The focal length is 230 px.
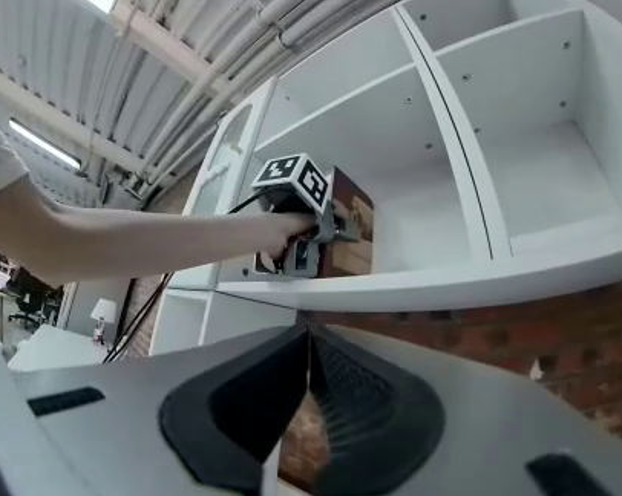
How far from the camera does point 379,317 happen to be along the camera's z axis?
49.9cm

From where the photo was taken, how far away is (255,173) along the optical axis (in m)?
0.500

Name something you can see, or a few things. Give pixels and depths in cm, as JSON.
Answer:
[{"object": "book", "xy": [351, 256], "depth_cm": 43.6}]

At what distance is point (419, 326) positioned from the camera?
443 millimetres

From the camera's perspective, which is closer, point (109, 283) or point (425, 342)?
point (425, 342)

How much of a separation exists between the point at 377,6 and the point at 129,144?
120.30 inches

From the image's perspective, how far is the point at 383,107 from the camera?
0.348m

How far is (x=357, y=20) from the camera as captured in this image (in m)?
0.795

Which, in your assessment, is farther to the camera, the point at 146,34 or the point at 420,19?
the point at 146,34

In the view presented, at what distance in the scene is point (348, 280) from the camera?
0.807 ft

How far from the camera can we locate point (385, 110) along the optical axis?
0.355 m

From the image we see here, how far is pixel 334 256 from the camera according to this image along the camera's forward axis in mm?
397

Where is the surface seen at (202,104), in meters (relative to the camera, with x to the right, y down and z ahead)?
(-0.832, -1.079, 1.459)

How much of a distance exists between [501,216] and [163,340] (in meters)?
0.713

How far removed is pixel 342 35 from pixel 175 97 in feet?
6.504

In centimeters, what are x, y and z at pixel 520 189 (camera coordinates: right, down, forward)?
(38.1, -9.4, 32.9)

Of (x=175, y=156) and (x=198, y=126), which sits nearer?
(x=198, y=126)

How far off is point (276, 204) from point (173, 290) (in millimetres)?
387
